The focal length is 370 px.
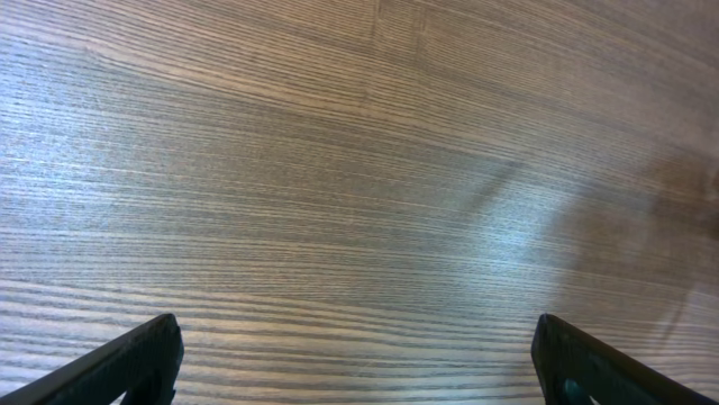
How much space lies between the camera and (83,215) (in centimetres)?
19.4

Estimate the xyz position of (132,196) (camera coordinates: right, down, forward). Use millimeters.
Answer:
(-128, -4, 202)

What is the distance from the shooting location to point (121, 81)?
0.668 feet

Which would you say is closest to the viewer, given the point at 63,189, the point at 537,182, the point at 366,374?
the point at 63,189

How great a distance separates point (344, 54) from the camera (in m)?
0.25

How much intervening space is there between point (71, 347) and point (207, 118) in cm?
14.3

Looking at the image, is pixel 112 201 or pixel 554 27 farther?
pixel 554 27

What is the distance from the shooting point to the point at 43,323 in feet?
0.61

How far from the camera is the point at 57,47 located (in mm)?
195

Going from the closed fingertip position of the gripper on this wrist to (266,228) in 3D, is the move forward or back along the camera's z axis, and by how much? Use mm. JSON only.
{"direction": "forward", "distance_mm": 131}

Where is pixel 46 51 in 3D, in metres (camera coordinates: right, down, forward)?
(-0.168, -0.081, 0.193)

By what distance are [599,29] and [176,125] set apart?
0.36m

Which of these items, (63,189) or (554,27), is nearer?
(63,189)

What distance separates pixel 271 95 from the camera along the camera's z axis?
23.1cm

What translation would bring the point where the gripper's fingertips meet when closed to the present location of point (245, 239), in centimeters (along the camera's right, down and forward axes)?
(-6.9, -1.2, 12.6)

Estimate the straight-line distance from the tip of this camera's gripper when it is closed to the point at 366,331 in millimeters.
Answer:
157

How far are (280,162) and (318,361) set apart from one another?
0.423 feet

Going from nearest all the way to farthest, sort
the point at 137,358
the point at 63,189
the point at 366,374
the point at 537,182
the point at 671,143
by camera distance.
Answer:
the point at 137,358 → the point at 63,189 → the point at 366,374 → the point at 537,182 → the point at 671,143

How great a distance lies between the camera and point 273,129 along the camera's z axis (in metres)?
0.23

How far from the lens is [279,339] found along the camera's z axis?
0.23m

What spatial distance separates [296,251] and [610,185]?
285 mm

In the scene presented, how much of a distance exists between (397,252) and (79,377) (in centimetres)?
20.5

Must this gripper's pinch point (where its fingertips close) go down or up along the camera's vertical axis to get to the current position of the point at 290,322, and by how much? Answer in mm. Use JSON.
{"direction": "down", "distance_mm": 40}

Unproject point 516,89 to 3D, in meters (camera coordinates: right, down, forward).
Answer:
(0.126, -0.092, 0.295)

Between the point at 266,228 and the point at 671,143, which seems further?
the point at 671,143

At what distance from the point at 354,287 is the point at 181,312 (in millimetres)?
105

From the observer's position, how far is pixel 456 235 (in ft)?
0.88
